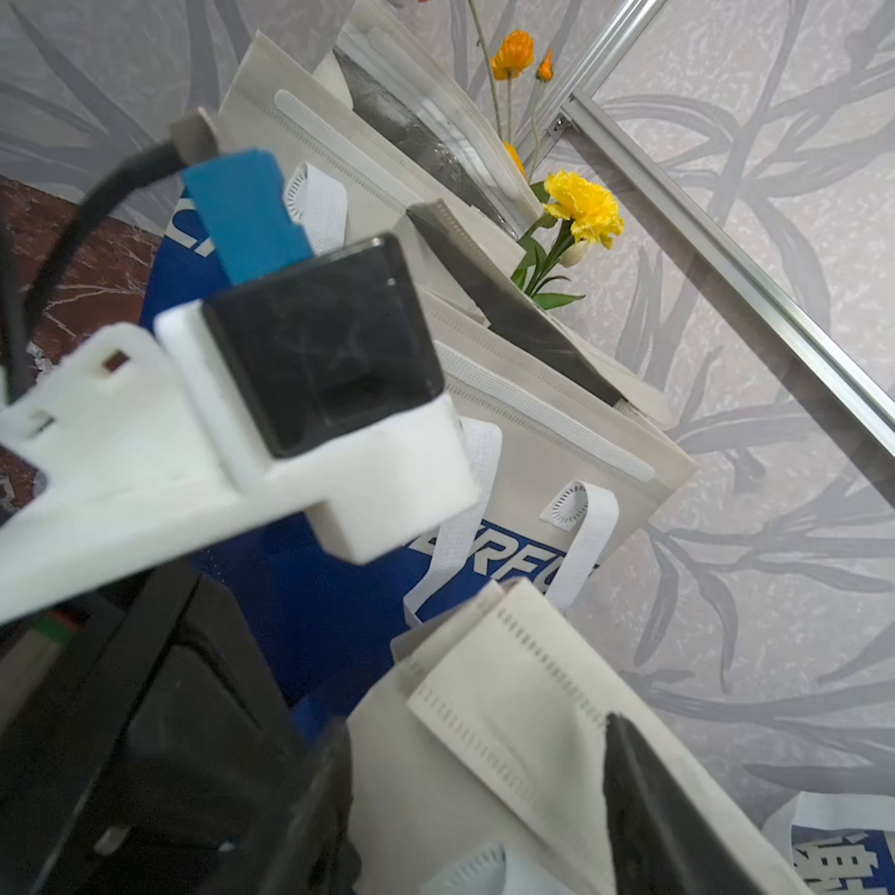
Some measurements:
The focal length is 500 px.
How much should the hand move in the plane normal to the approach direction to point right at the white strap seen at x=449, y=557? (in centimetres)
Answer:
You'd move 1.5 centimetres to the left and 7.2 centimetres down.
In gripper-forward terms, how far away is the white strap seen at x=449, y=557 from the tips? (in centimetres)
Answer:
Around 14.4 centimetres forward.
